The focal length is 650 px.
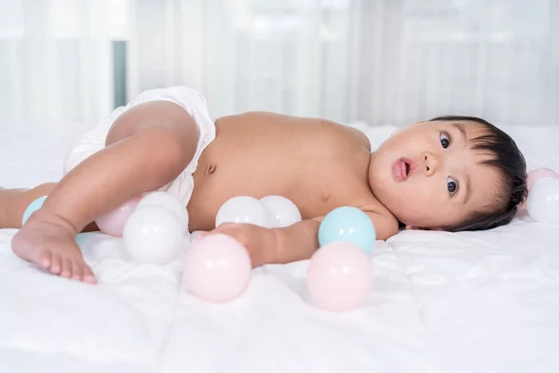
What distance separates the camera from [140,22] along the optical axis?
2852 mm

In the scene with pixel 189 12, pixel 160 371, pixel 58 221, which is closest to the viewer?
pixel 160 371

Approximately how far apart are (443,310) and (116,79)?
237cm

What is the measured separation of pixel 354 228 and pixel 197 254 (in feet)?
1.04

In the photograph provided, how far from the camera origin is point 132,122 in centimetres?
124

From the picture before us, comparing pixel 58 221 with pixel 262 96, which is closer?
pixel 58 221

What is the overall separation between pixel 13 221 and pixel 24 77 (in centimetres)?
173

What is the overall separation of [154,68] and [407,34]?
1179 mm

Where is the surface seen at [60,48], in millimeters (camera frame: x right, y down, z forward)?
(-964, -608, 2840)

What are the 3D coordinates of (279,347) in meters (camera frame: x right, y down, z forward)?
(0.00, 0.18, 0.72)

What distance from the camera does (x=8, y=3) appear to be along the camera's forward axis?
2768 mm

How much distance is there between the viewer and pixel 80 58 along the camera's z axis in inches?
112

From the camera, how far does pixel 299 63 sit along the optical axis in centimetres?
297

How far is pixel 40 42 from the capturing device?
2.82 m

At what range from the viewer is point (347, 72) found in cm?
302

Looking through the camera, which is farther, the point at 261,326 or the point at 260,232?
the point at 260,232

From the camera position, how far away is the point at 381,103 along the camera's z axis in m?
3.08

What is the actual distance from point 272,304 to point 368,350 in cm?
16

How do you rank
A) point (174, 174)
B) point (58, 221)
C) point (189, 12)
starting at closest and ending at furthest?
point (58, 221) < point (174, 174) < point (189, 12)

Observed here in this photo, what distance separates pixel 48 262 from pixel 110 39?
2113mm

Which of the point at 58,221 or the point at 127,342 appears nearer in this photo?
the point at 127,342

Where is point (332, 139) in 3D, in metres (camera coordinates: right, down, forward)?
(0.12, -0.11, 1.46)

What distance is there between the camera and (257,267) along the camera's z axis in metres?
1.02
